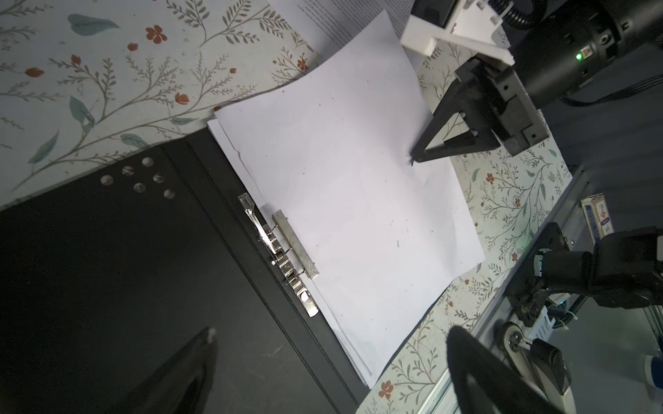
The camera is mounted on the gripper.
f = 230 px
Prompt: Should the TCP slide left or right to align with the drawing sheet at (316, 141)? Format: JSON
Response: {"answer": "left"}

Prompt: How far ahead, along the approach direction, is the drawing sheet at (316, 141) from the gripper fingers in cm? Format: JSON
Response: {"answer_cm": 20.5}

Prompt: Up or down, going by the wrist camera, to point the end effector at the drawing sheet at (316, 141)? Format: JSON
Response: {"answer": "up"}

